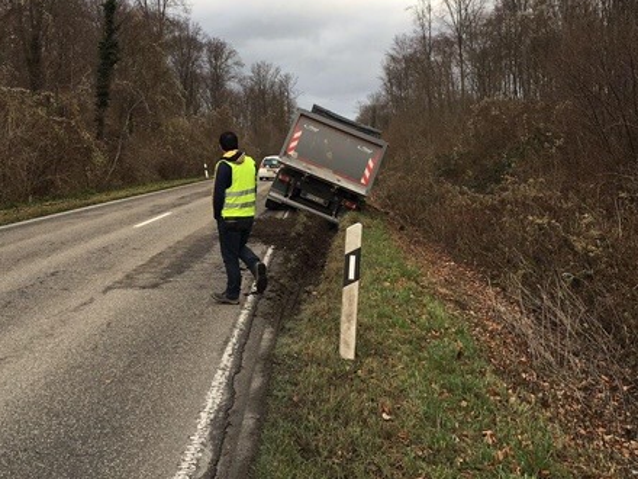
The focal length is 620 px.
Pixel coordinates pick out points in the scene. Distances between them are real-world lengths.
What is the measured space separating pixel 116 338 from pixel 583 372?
4433 mm

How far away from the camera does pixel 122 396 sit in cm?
476

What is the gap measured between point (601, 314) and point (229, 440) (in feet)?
14.5

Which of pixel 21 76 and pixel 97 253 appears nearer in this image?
pixel 97 253

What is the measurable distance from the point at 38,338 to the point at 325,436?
11.0ft

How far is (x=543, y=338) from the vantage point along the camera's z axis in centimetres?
643

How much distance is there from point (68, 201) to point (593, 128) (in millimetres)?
16243

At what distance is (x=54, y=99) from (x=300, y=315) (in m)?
20.7

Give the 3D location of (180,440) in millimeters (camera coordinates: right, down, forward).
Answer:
(-916, 1319, 4151)

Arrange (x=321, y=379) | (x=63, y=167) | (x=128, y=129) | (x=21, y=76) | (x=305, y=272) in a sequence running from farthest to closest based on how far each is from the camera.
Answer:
1. (x=128, y=129)
2. (x=21, y=76)
3. (x=63, y=167)
4. (x=305, y=272)
5. (x=321, y=379)

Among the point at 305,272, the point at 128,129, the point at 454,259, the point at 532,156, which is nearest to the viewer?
the point at 305,272

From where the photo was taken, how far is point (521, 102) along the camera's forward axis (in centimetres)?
2096

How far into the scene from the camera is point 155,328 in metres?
6.45

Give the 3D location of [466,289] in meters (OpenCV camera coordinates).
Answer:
(2.13, 0.72, 9.14)

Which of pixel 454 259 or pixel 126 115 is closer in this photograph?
pixel 454 259

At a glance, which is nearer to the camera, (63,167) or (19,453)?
(19,453)

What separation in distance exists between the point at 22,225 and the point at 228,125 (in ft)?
150

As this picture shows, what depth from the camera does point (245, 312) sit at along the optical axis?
7.21m

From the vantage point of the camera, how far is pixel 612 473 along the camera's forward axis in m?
3.94

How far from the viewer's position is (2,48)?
2060 centimetres

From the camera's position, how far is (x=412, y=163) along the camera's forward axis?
93.2ft

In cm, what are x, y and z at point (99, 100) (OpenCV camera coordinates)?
(-1213, -764, 3346)

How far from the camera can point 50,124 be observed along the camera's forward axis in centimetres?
2199
